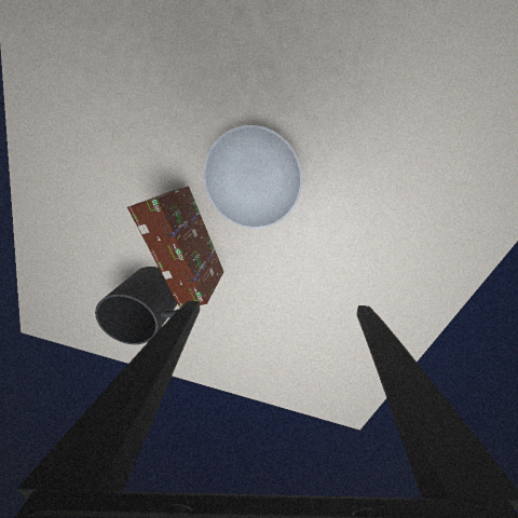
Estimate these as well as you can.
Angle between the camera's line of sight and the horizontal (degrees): 65
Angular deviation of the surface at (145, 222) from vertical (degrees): 90
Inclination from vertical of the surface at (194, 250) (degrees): 0
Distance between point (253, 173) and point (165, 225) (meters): 0.133
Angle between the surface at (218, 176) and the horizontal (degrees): 39
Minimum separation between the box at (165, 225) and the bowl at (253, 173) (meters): 0.030
